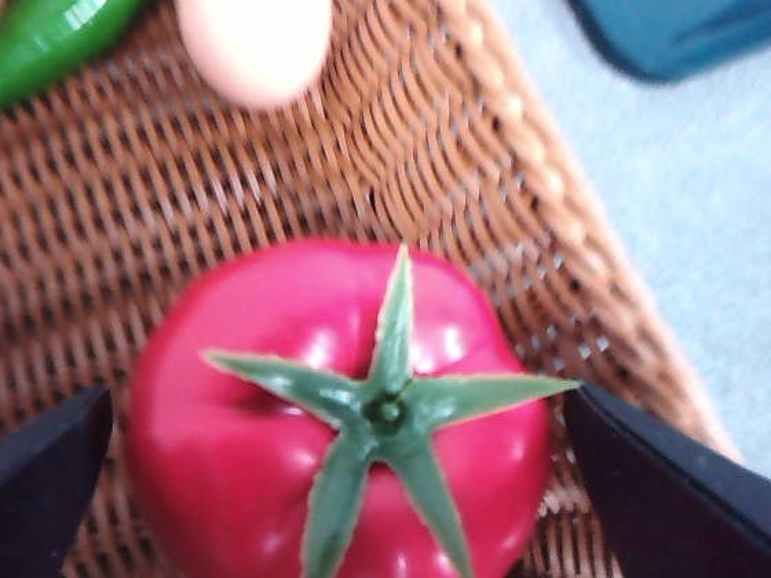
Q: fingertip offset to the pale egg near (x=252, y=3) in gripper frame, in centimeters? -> left 2.4 centimeters, then up 7.4 centimeters, then forward 7.2 centimeters
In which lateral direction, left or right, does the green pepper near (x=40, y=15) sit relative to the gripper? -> left
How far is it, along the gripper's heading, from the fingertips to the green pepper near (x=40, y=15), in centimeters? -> approximately 8.2 centimeters
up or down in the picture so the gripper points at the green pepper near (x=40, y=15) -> up
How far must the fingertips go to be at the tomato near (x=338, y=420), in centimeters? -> approximately 1.9 centimeters
